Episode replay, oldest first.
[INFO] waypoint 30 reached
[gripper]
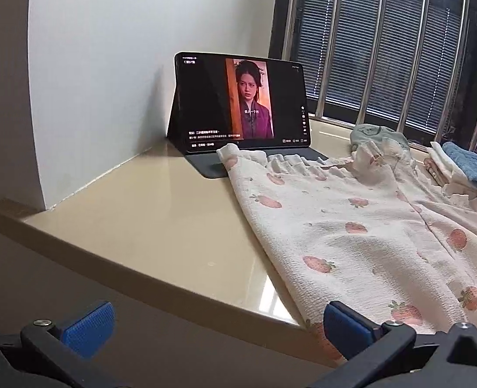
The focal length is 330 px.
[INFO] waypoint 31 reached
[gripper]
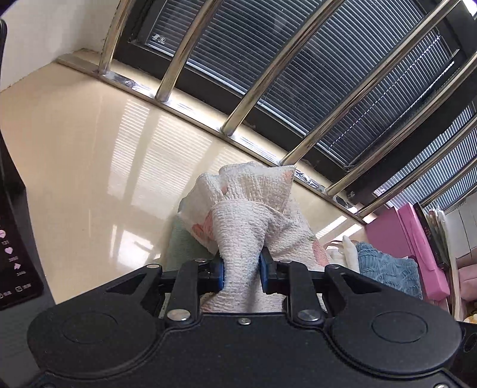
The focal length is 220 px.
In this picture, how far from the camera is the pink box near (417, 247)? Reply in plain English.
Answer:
The distance from the camera to the pink box near (417, 247) is 37.7 centimeters.
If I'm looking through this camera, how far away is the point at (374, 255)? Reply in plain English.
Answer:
From where the picture was taken, the point at (374, 255) is about 28.6 centimeters away.
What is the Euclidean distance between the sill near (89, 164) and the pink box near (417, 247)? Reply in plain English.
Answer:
A straight line from the sill near (89, 164) to the pink box near (417, 247) would be 60.8 centimeters long.
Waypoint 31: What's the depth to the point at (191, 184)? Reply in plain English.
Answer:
Looking through the camera, the point at (191, 184) is about 28.2 centimeters away.
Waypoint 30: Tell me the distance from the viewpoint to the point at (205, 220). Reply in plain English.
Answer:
Looking through the camera, the point at (205, 220) is about 40.2 centimeters away.
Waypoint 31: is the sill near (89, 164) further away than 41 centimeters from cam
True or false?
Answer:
False.
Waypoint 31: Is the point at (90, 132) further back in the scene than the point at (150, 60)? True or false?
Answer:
False.
